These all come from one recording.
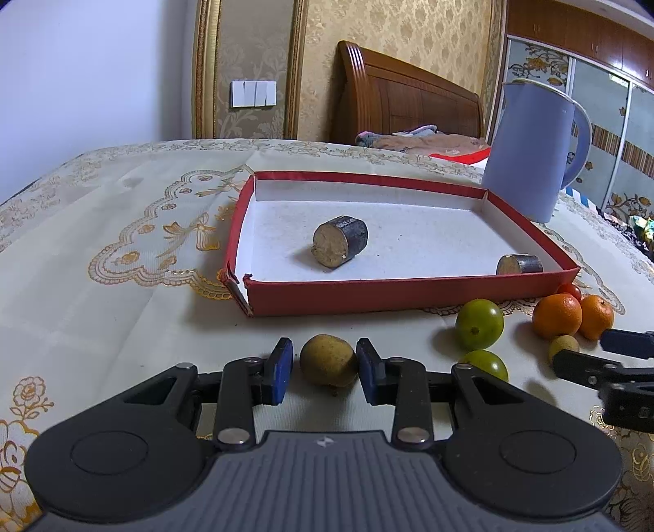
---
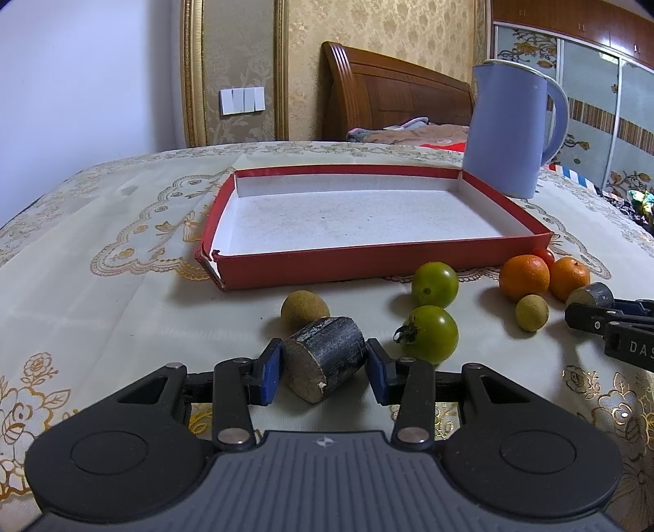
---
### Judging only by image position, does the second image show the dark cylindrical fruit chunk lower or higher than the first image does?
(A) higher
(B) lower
B

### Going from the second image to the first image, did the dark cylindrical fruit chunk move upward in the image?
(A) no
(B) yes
B

